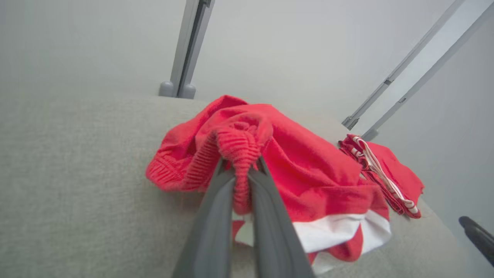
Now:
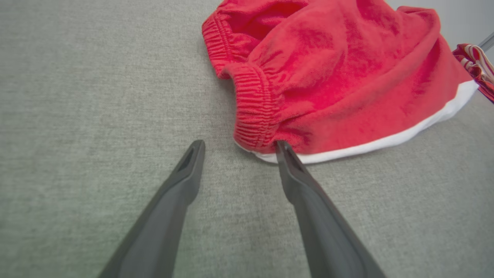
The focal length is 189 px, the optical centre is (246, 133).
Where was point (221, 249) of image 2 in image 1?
out of view
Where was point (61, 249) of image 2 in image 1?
out of view
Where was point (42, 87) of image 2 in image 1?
out of view
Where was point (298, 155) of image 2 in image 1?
out of view
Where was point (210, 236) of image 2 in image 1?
out of view
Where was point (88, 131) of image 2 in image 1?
out of view
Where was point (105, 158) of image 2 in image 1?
out of view
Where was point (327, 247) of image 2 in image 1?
on the gripper
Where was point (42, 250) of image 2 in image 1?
out of view
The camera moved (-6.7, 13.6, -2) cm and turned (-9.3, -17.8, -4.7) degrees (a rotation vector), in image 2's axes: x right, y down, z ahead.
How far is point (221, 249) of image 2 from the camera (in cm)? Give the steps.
Match in image 1: out of view, so can't triangulate
Depth ≈ 8.8 cm
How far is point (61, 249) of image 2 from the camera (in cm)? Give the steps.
Match in image 1: out of view, so can't triangulate
Depth ≈ 7.3 cm
